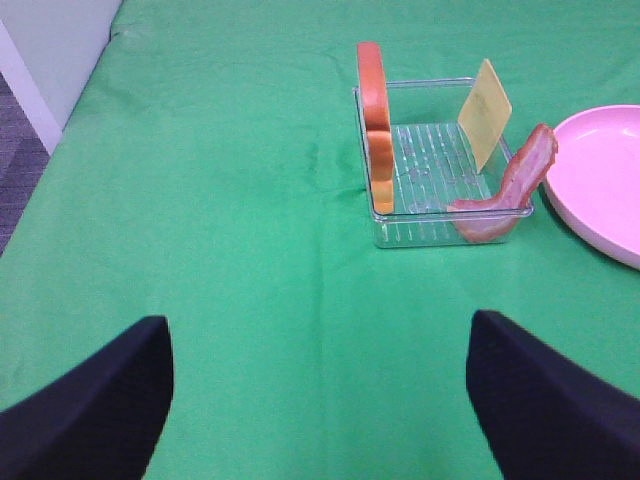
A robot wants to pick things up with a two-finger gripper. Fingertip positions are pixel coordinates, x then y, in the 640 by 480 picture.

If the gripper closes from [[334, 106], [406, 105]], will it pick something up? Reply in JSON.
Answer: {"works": true}

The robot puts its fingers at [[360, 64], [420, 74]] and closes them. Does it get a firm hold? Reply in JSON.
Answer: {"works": false, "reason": "slips"}

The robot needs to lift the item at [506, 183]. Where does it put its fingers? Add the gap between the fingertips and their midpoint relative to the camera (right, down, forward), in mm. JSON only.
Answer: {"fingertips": [[455, 146], [561, 165]], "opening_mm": 86, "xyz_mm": [160, -52, 419]}

